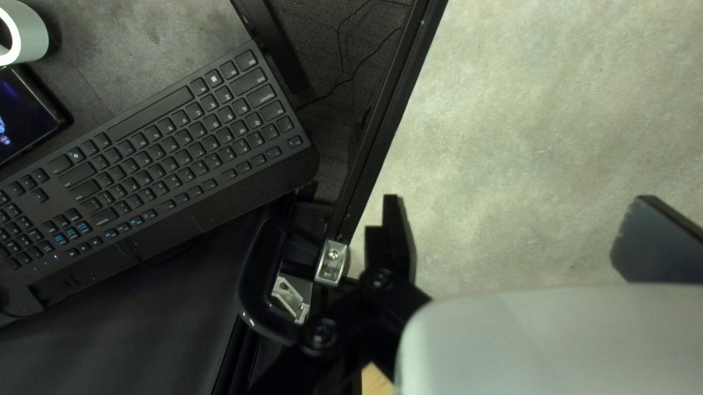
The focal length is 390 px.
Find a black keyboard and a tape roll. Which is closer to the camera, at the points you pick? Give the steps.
Black keyboard: at (216, 128), depth ≈ 44.1 cm
Tape roll: at (23, 21), depth ≈ 38.4 cm
Compare the depths: 38.4 < 44.1
Answer: tape roll
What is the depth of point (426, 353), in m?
0.07
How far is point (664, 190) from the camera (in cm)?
30.5
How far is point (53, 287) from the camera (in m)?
0.55
